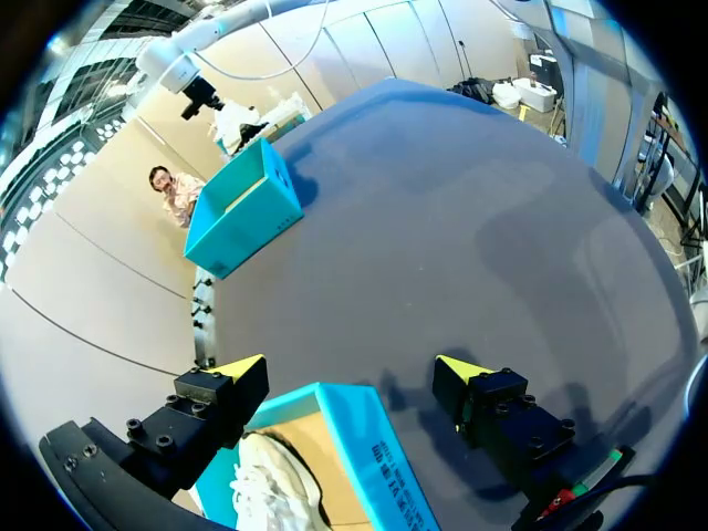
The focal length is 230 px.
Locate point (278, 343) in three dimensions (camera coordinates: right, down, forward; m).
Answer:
(-0.137, 0.135, 0.410)

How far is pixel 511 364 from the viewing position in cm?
23.7

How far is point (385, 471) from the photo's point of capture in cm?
17.5

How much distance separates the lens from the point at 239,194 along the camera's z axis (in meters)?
0.781

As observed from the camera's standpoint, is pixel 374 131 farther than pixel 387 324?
Yes

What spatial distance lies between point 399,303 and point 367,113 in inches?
27.99

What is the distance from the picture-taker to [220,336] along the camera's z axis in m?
0.489

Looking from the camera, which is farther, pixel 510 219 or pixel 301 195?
pixel 301 195

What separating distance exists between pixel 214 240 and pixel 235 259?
0.085 m

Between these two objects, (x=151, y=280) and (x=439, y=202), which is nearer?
(x=439, y=202)

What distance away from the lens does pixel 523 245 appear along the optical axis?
29.6cm

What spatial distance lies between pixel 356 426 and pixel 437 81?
8.951 feet

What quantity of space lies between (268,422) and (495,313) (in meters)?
0.369

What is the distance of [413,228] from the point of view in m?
0.400

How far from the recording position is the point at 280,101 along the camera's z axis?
4.996ft

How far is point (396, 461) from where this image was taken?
8.21 inches

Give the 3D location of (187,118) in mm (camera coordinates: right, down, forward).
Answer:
(-438, -408, 408)

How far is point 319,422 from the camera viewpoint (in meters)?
0.304

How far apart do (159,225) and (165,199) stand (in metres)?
0.642

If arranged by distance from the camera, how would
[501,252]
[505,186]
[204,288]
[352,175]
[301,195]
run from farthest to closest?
[204,288], [301,195], [352,175], [505,186], [501,252]

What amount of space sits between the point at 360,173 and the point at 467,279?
1.203 ft

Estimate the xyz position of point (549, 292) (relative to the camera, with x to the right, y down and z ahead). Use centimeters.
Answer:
(28.6, 3.1, 24.8)

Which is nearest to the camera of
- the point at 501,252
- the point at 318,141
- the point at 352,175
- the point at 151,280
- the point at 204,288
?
the point at 501,252
